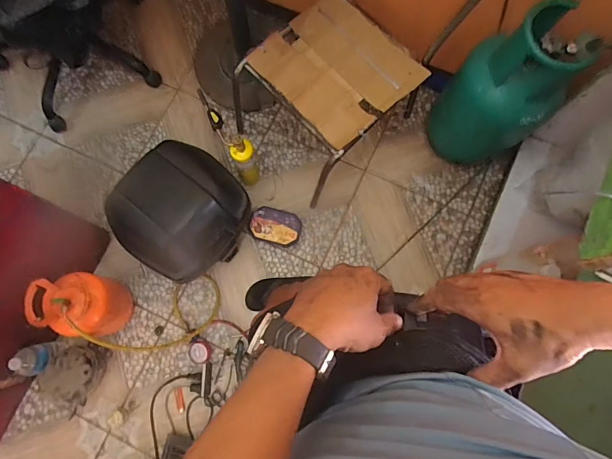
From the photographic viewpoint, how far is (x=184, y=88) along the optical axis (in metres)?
1.51

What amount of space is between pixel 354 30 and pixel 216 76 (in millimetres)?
632

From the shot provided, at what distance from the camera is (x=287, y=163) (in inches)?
57.56

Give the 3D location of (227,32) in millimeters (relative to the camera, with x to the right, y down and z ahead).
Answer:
(-312, -774, 1531)

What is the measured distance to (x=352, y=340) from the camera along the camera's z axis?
1.172 feet

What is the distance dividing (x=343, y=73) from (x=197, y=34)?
0.78m

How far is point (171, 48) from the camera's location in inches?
60.96

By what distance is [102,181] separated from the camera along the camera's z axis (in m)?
1.45

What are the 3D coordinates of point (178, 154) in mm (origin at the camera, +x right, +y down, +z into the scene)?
(-384, -225, 1150)

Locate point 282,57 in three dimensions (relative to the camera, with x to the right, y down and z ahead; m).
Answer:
(-0.070, -0.490, 1.124)

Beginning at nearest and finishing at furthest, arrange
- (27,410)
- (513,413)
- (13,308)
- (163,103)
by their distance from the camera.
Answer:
1. (513,413)
2. (13,308)
3. (27,410)
4. (163,103)

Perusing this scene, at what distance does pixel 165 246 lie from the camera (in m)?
1.13

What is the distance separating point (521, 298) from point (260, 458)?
248 mm

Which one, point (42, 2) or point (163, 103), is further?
point (163, 103)

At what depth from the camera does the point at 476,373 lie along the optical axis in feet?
1.20

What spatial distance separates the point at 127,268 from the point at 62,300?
0.931 feet

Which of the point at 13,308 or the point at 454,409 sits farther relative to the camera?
the point at 13,308

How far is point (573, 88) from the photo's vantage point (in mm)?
1181

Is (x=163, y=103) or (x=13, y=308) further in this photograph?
(x=163, y=103)

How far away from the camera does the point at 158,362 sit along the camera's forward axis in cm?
128.2

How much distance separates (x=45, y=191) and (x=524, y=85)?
158.5 centimetres

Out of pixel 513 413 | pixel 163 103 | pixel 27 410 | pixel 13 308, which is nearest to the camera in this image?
pixel 513 413

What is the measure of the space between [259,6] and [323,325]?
5.271 feet
